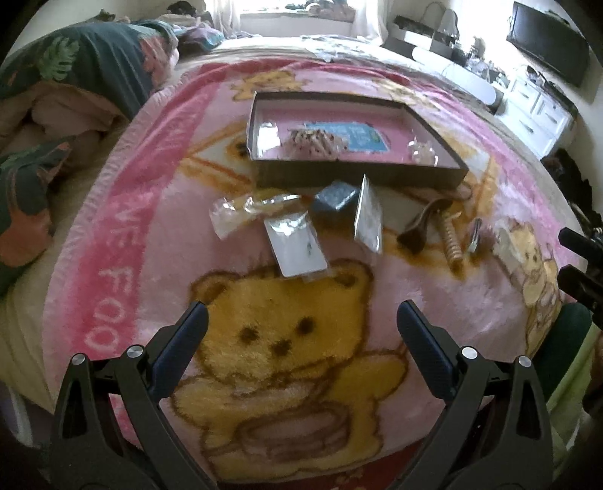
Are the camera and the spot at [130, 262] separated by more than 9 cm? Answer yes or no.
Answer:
Yes.
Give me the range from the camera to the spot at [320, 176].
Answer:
It's about 24.6 cm away.
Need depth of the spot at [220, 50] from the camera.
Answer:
Depth: 85.2 cm.
